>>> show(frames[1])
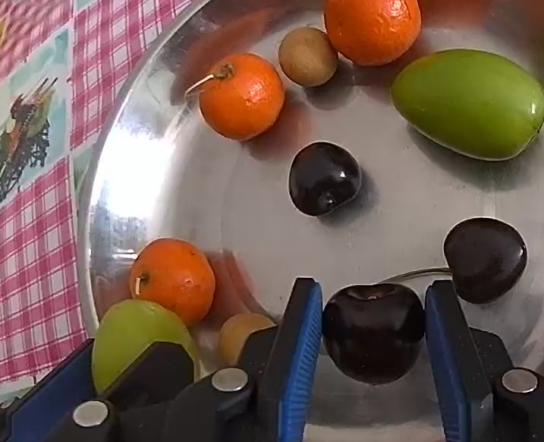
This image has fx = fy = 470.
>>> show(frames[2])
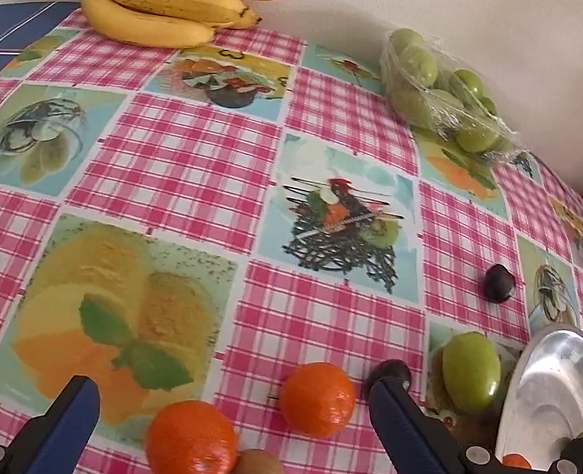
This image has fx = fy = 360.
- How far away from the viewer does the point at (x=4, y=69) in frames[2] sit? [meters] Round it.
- Roughly 0.25 metres
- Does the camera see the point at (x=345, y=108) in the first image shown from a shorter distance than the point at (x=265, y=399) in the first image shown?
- No
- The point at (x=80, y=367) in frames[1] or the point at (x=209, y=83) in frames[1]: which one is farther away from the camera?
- The point at (x=209, y=83) in frames[1]
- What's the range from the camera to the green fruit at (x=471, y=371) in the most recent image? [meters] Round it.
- Roughly 0.18 metres
